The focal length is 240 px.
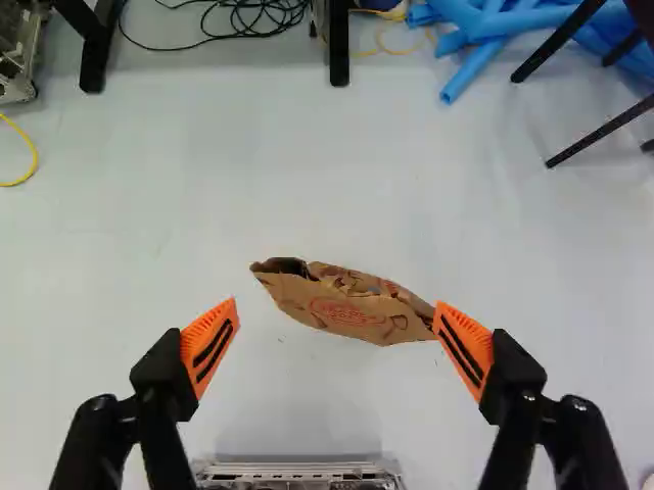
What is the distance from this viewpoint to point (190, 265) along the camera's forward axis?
75.2 centimetres

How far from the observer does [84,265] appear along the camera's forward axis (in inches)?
29.15

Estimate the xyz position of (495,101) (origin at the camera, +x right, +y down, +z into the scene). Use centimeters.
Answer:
(57.1, -55.4, 86.3)

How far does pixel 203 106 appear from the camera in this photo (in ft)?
2.709

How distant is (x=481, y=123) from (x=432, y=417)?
3.211 ft

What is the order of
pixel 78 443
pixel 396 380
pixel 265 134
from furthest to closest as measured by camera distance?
pixel 265 134 → pixel 396 380 → pixel 78 443

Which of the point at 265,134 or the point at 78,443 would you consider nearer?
the point at 78,443

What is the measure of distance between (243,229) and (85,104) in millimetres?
739

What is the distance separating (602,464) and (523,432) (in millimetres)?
24

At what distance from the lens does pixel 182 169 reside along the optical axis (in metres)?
0.792

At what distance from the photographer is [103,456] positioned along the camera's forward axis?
0.286ft

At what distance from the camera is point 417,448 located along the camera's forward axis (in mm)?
696

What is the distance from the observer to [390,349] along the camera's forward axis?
29.03 inches

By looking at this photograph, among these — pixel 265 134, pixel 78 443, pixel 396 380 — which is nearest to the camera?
pixel 78 443

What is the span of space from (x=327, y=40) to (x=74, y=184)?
3.250 ft

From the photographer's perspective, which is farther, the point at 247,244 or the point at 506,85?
the point at 506,85

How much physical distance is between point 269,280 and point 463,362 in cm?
35.5

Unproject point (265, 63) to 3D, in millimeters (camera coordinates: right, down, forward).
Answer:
(-252, -681, 855)

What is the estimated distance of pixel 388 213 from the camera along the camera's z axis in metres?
0.794

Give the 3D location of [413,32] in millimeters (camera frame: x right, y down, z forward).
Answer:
(287, -833, 890)

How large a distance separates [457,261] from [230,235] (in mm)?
725

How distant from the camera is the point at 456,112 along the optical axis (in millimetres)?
851

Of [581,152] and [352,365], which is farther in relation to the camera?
[581,152]
